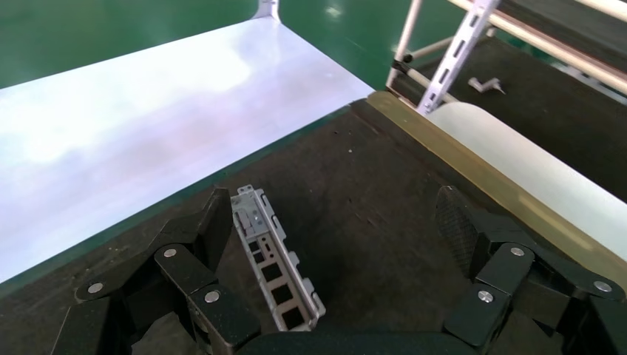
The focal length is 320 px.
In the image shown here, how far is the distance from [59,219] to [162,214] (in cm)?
16.2

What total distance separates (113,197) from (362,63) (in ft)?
4.08

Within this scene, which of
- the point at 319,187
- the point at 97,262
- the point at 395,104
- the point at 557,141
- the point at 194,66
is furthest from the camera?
the point at 557,141

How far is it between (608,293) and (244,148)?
16.93 inches

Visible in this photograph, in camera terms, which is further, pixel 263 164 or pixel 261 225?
pixel 263 164

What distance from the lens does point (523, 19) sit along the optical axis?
31.61 inches

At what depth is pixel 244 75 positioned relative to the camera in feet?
1.86

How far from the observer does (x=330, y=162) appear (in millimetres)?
369

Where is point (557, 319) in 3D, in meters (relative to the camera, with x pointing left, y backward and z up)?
(-0.075, -0.098, -0.042)

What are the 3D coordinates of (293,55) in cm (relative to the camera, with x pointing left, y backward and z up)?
(3.9, -62.0, 24.4)

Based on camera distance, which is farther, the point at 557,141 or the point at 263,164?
the point at 557,141

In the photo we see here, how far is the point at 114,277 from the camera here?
0.10m

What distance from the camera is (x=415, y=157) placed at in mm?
384

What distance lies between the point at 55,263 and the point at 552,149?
1339 millimetres

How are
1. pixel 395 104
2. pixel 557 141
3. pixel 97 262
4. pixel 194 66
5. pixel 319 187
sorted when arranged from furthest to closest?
pixel 557 141 → pixel 194 66 → pixel 395 104 → pixel 319 187 → pixel 97 262

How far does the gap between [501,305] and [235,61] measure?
59.2 cm

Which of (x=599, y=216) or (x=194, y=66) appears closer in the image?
(x=599, y=216)

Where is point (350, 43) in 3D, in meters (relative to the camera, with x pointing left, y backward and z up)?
(-0.164, -1.466, 0.632)

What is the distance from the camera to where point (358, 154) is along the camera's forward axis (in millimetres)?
381

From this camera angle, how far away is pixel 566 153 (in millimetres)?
1095

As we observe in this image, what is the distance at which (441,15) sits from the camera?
4.735ft

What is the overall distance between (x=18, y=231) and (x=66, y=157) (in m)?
0.11

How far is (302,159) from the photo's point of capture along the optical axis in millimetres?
369
